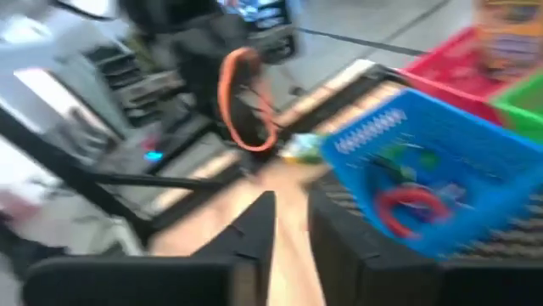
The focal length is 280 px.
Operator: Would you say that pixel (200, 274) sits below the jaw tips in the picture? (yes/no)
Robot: yes
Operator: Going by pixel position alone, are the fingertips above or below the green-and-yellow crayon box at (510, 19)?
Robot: below
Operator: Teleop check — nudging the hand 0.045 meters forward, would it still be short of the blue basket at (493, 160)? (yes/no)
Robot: yes
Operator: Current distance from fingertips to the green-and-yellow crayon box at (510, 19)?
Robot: 29.2 centimeters
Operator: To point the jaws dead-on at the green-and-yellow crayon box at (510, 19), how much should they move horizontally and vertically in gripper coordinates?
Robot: right by 21.1 centimeters and up by 8.3 centimeters
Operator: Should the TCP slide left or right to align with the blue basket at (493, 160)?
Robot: right
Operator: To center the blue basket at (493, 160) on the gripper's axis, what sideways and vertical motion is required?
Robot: right by 16.1 centimeters and down by 2.1 centimeters
